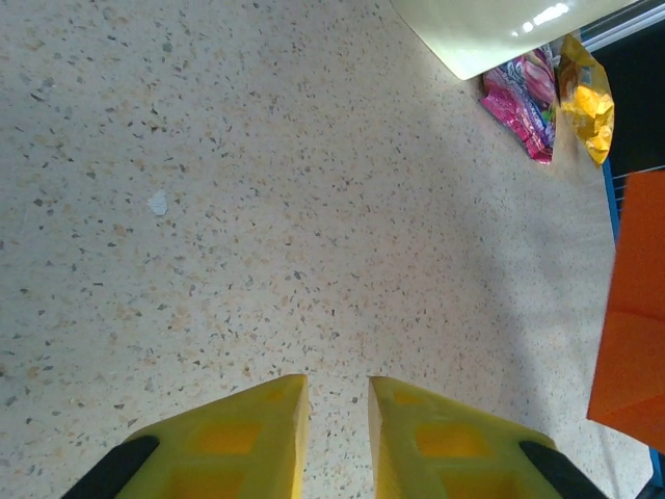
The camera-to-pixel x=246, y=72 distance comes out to 20.1 centimetres.
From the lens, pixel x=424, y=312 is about 26.6 centimetres away.
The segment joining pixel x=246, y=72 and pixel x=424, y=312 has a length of 17.8 centimetres.
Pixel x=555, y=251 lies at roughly 43.4 centimetres from the camera.
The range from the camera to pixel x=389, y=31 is 28.9 centimetres.
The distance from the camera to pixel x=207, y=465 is 5.8 centimetres.
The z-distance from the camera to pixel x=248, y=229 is 18.8 centimetres.
